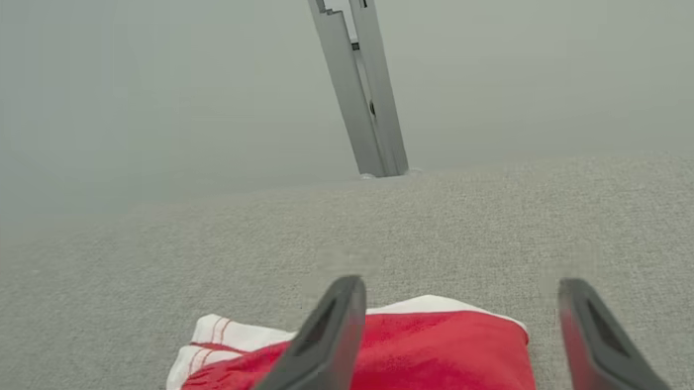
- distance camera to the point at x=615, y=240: 0.257 m.
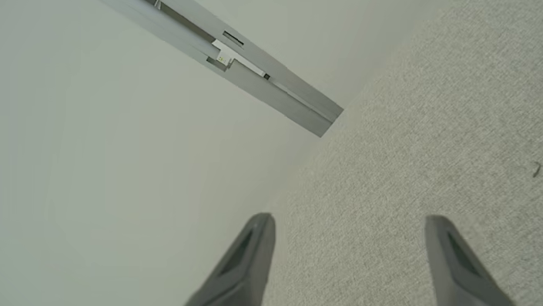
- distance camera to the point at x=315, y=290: 0.270 m.
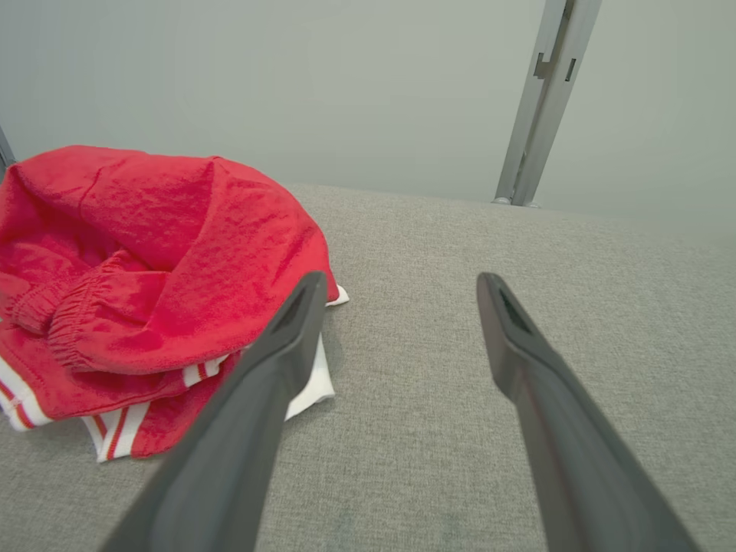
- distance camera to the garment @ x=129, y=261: 0.207 m.
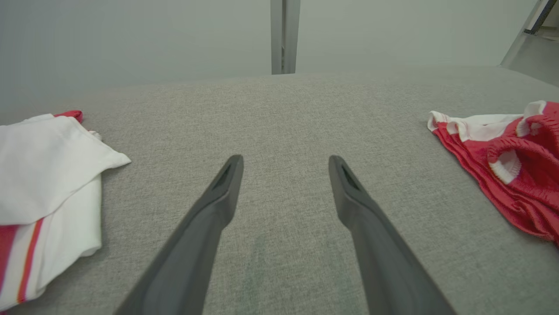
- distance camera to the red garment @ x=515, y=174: 0.167 m.
